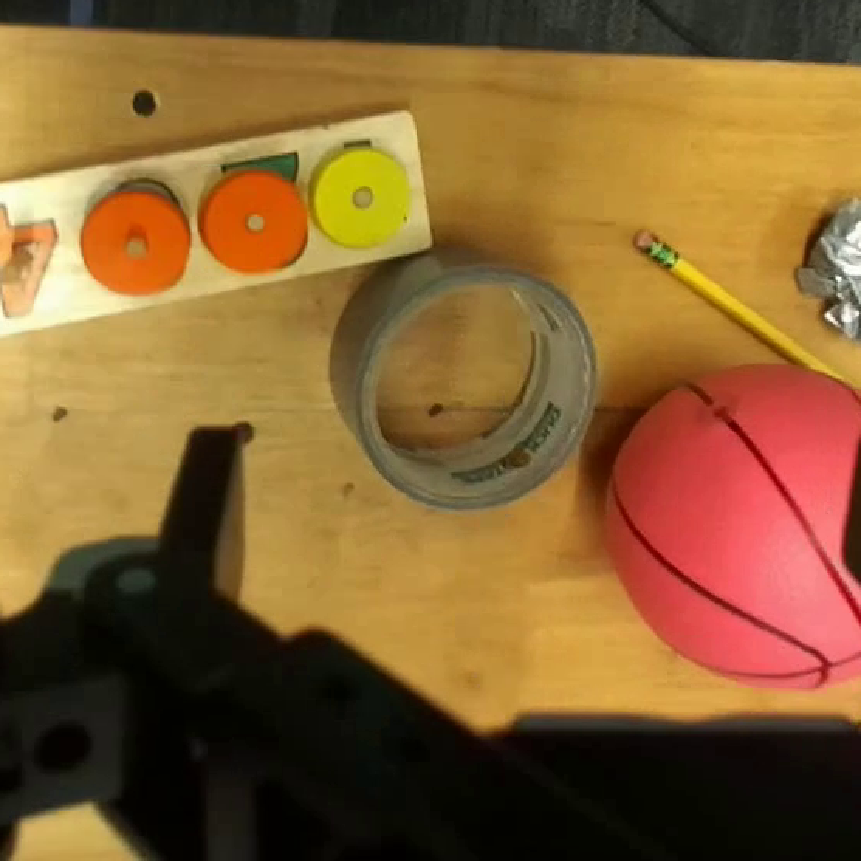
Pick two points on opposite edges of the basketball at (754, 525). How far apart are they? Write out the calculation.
Real size ≈ 11.0 cm
Edges: (751, 366), (757, 685)
Size in pixels = sqrt((757 - 751)^2 + (685 - 366)^2) = 319 px
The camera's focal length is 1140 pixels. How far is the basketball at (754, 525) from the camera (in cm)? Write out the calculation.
Depth = focal length * real size / size in pixels = 1140 * 11.0 / 319 = 39.3 cm
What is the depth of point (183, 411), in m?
0.436
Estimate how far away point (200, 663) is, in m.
0.097
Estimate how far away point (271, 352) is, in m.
0.437
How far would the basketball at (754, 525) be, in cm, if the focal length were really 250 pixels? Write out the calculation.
Depth = focal length * real size / size in pixels = 250 * 11.0 / 319 = 8.6 cm
